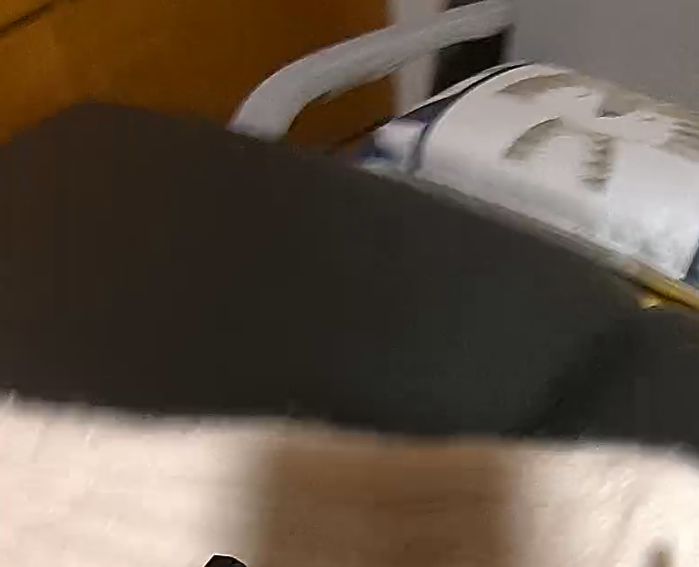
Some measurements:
Are the camera and the dark tabletop at pixel (273, 286) separated by more than 20 inches? True or false?
false
Are the camera and pixel (340, 52) separated by more than 10 inches? True or false?
true
Are the camera and pixel (651, 258) separated by more than 10 inches? True or false?
true
